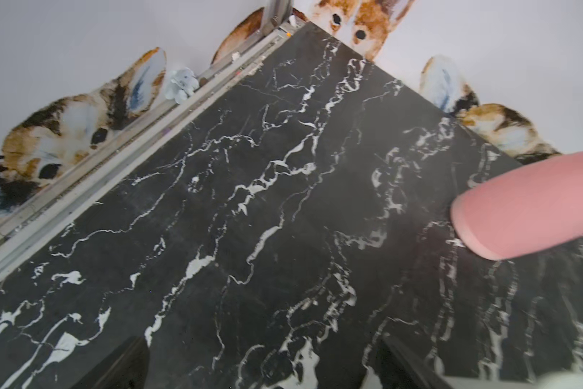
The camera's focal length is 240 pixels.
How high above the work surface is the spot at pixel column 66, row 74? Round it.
About 0.04 m.

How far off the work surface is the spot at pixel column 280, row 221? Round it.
About 0.00 m.

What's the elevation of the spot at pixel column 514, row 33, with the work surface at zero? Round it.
About 0.10 m.

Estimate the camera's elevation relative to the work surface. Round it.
About 0.22 m.

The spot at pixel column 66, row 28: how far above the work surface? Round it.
About 0.07 m.

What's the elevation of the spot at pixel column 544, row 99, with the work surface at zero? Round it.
About 0.06 m.

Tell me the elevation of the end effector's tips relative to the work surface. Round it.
About 0.12 m.

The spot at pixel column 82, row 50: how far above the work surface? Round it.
About 0.05 m.

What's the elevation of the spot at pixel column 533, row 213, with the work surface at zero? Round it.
About 0.07 m.

